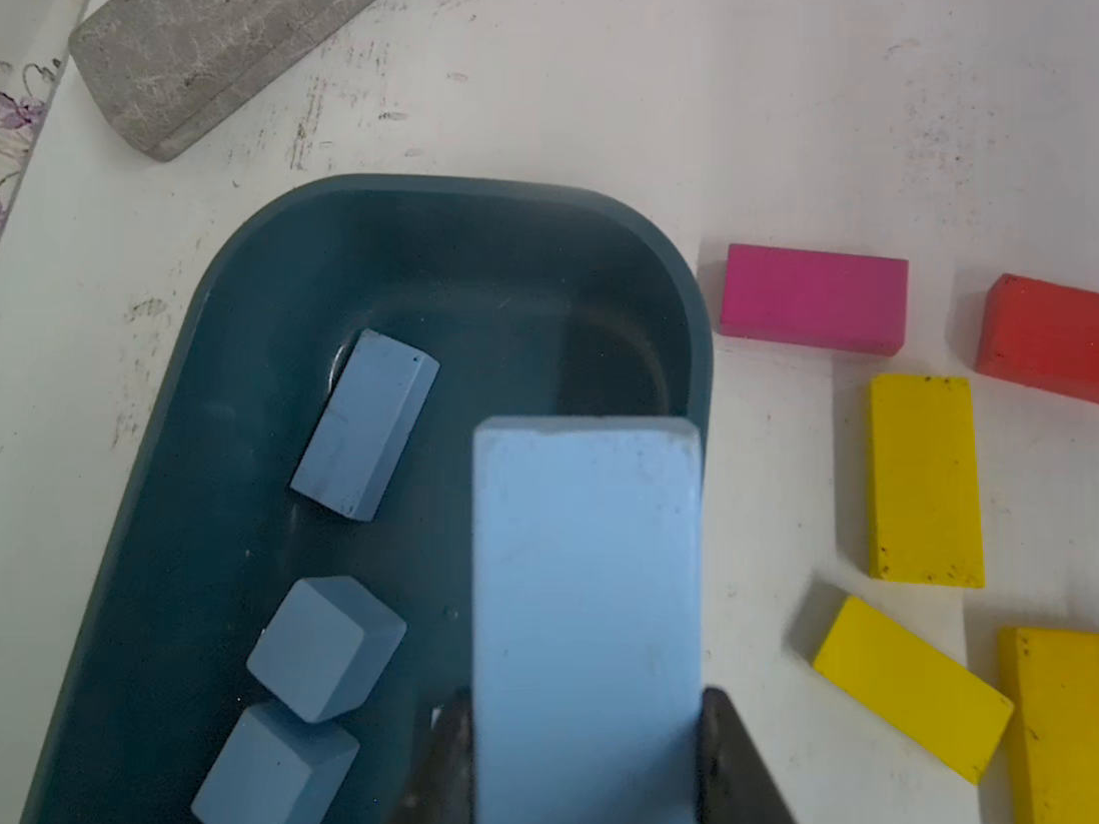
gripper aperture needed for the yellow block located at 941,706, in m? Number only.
0.024
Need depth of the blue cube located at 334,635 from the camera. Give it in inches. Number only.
8.3
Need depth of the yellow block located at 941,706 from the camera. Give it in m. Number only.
0.192
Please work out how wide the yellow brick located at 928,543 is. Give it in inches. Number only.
1.2
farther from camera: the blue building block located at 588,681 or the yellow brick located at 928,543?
yellow brick
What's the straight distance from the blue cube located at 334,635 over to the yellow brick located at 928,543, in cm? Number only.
18.3
